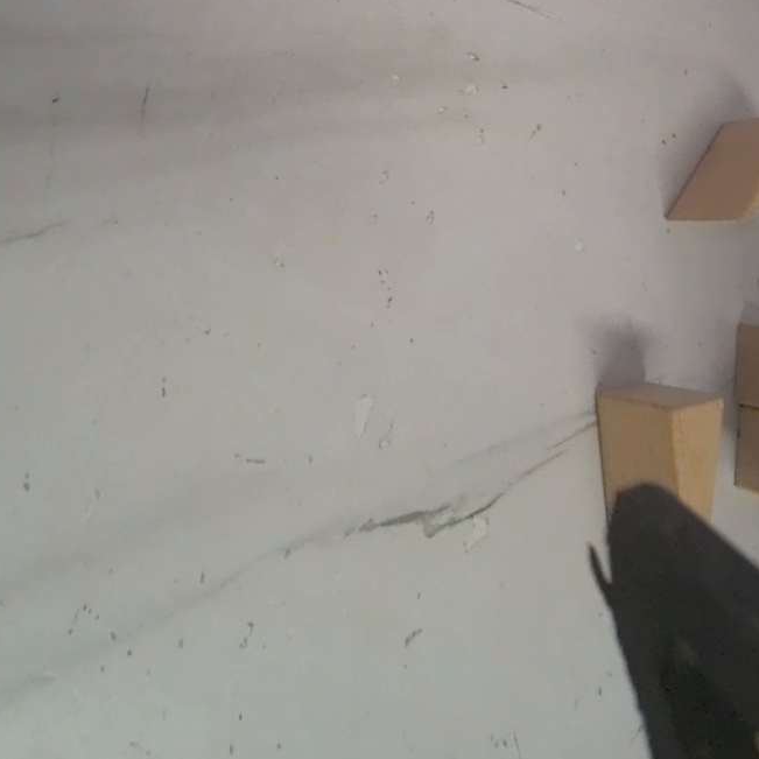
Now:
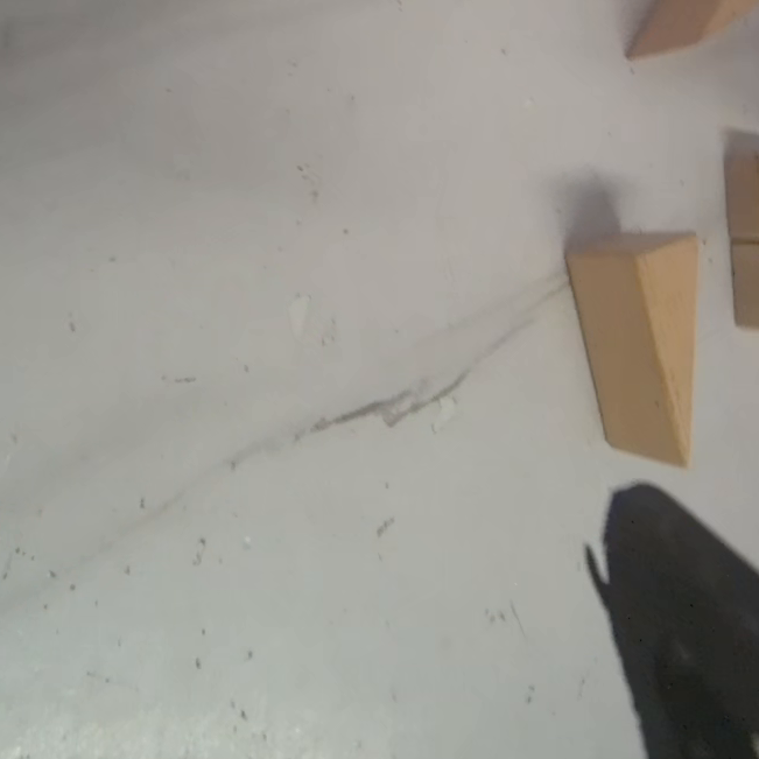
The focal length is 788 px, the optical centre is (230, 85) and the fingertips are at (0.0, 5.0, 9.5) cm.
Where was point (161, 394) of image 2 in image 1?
[233, 472]
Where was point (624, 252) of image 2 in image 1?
[656, 403]
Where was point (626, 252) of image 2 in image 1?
[658, 403]
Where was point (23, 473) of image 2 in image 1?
[100, 531]
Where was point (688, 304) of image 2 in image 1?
[710, 462]
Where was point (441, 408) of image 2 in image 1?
[474, 526]
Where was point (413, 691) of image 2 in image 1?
out of view
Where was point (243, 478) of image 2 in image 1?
[293, 568]
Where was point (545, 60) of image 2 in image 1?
[596, 207]
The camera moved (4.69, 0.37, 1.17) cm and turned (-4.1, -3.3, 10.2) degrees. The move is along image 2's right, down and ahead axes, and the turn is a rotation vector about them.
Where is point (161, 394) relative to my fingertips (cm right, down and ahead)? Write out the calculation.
Same point in image 1: (233, 472)
Lens distortion: small
Corrected for the turn = (233, 472) rotated by (4.1, 3.3, -10.2) degrees = (339, 396)
Shift in x = 339 - 161 = 178 px
Pixels from centre = 339 - 230 = 109 px
Depth = (focal length · move right - pixels from centre · move ahead) / shift = (788 · 4.69 - 109 · 1.17) / 178 = (3695.72 - 127.53) / 178 = 3568.19 / 178 = 20.0 cm
Right of the camera ≈ -1.7 cm
Down from the camera ≈ 7.4 cm
From the fingertips = (right, down, depth) - fingertips = (-1.7, 7.4, 20.0) - (0.0, 5.0, 9.5) = (-1.7, 2.4, 10.5) cm
Between the fingers? no
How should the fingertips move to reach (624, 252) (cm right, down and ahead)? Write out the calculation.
Same point in image 1: (656, 403)
Lens distortion: small
Corrected for the turn = (656, 403) rotated by (4.1, 3.3, -10.2) degrees = (752, 265)
Shift in x = 752 - 624 = 128 px
Pixels from centre = 752 - 230 = 522 px
Depth = (focal length · move right - pixels from centre · move ahead) / shift = (788 · 4.69 - 522 · 1.17) / 128 = (3695.72 - 610.74) / 128 = 3084.98 / 128 = 24.1 cm
Right of the camera ≈ 12.1 cm
Down from the camera ≈ 4.8 cm
From the fingertips = (right, down, depth) - fingertips = (12.1, 4.8, 24.1) - (0.0, 5.0, 9.5) = (12.1, -0.2, 14.6) cm
Between the fingers? no
